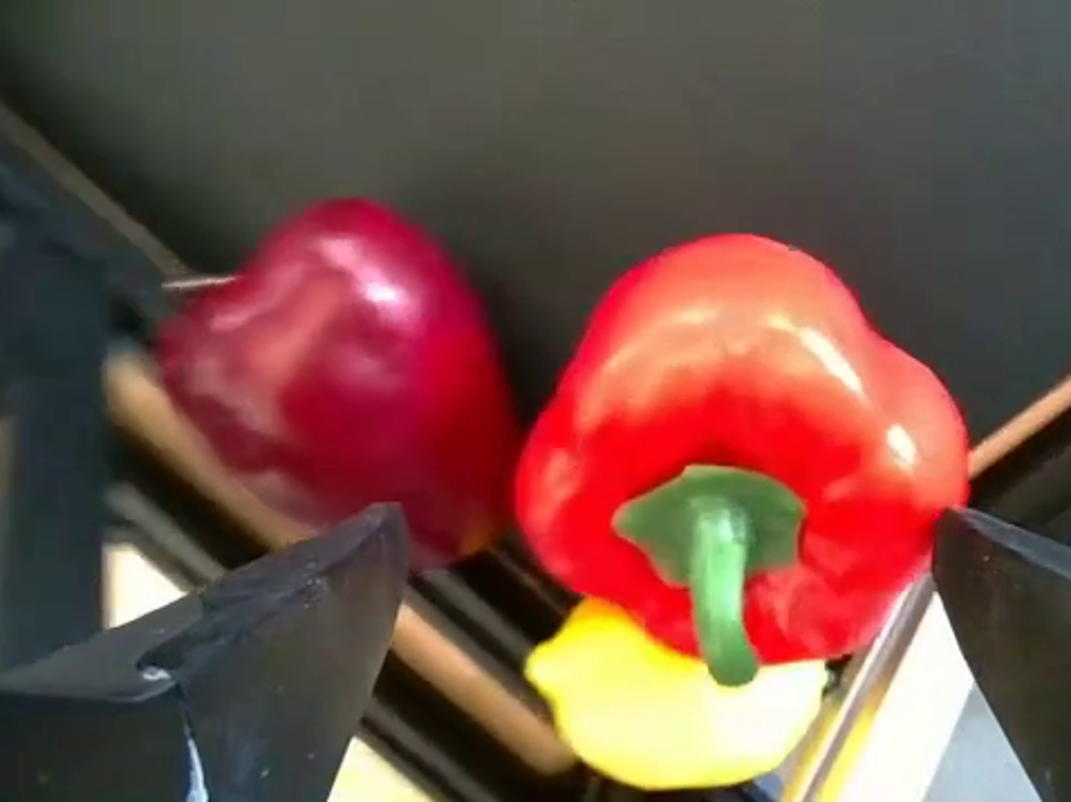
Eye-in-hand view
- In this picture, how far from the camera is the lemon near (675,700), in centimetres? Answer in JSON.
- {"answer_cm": 15.6}
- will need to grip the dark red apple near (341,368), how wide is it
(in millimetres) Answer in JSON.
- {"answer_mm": 76}
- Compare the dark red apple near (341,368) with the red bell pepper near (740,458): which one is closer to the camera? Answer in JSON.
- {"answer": "red bell pepper"}
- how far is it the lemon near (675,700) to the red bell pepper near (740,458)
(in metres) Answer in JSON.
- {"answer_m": 0.075}
